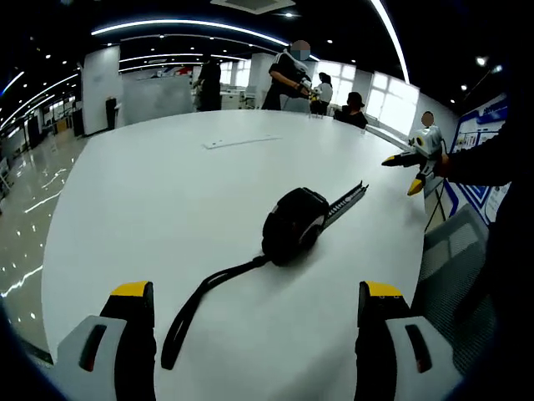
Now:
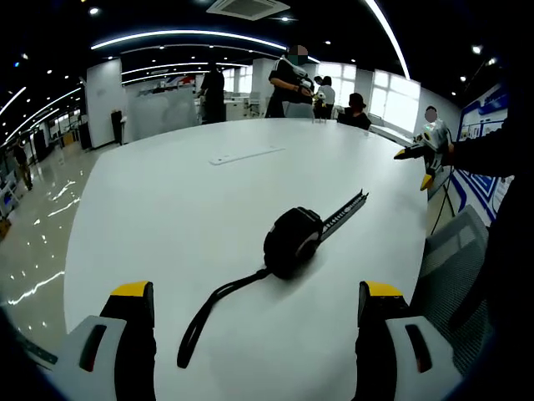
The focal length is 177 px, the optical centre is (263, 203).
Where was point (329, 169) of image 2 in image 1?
[326, 160]
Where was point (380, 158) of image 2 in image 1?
[377, 154]
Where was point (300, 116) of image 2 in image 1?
[297, 110]
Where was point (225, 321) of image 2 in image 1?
[217, 314]
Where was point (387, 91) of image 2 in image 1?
[385, 93]
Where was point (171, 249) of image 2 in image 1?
[158, 232]
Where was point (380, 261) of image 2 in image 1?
[382, 254]
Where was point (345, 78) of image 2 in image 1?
[344, 78]
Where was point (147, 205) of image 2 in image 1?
[135, 186]
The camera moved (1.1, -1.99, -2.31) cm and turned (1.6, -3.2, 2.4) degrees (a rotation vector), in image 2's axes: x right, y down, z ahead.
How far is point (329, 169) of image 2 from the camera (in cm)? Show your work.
Same point in image 1: (326, 160)
Lens distortion: small
Without the rotation = (326, 160) rotated by (-1.6, 3.2, -2.4) degrees = (335, 161)
Shift in y = 161 - 169 = -8 px, too small to triangulate
Estimated depth ~ 55.1 cm
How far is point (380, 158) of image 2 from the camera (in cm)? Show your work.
Same point in image 1: (377, 154)
Lens distortion: too large to triangulate
Estimated depth ~ 78.3 cm
